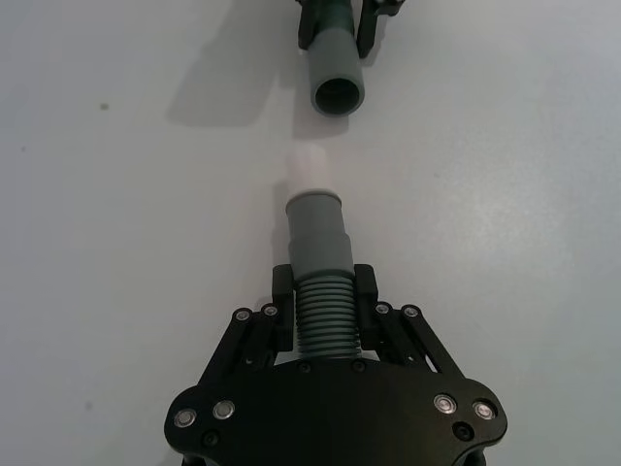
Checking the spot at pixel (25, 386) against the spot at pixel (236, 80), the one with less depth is the spot at pixel (25, 386).
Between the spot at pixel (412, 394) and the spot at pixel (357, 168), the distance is 114 mm.
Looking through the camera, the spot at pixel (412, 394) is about 98 mm away.
